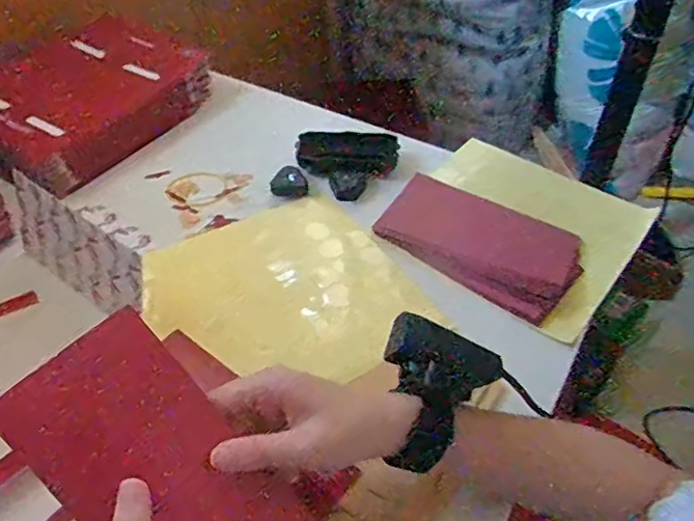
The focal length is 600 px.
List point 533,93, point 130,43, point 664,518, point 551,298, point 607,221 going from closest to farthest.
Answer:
point 664,518
point 551,298
point 607,221
point 130,43
point 533,93

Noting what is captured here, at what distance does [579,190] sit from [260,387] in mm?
462

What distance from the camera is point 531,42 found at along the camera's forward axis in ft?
4.547

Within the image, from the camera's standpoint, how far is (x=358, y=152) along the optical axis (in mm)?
662

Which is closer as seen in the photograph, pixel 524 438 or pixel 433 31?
pixel 524 438

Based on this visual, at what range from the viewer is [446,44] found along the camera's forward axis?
4.636 ft

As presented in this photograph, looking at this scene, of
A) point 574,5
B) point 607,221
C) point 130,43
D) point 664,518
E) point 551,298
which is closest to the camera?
point 664,518

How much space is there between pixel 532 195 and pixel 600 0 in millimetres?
758

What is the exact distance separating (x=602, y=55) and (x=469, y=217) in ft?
2.992

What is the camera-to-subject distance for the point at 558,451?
0.395 m

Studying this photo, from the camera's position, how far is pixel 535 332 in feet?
1.688

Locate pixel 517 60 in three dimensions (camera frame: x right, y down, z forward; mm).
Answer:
(404, -474, 1423)

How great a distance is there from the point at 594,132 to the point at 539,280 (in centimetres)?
90.0

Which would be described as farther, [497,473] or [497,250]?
[497,250]

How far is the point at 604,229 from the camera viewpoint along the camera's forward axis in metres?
0.654

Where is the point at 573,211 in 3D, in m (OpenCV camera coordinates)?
(0.249, -0.054, 0.660)

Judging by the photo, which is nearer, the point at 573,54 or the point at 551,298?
the point at 551,298

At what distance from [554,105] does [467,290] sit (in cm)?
105.4

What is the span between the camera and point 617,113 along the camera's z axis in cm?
127.4

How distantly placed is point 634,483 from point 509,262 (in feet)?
0.740

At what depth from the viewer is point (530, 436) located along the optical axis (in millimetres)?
400

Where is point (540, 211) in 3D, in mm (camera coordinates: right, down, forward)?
(217, -55, 668)

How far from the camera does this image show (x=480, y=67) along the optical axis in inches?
57.30
